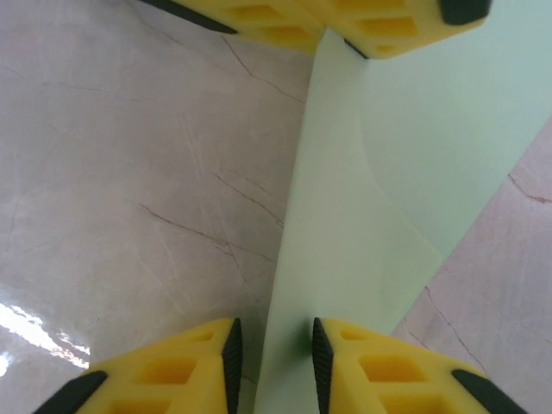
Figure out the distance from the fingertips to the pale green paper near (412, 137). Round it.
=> 3 in
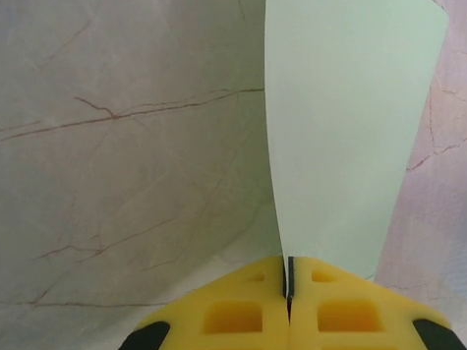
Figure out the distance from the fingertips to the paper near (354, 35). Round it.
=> 3 in
